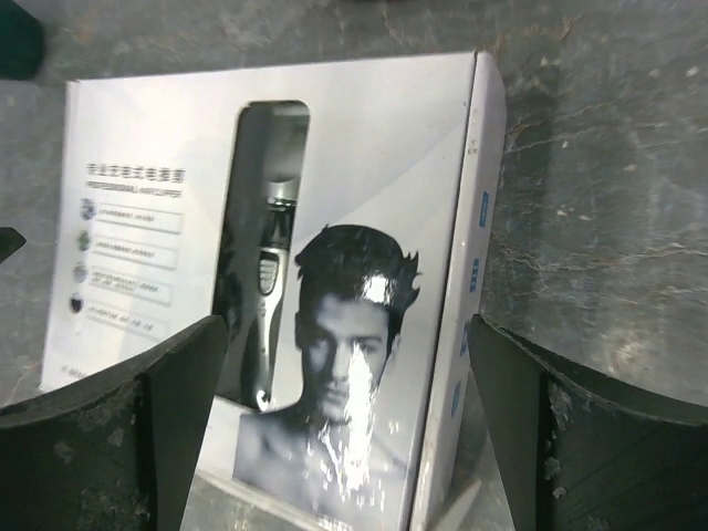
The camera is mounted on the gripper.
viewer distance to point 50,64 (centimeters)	39.8
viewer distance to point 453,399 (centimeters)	19.4
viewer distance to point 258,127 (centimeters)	21.3
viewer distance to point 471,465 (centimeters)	23.1
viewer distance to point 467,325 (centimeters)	19.3
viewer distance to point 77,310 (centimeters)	27.4
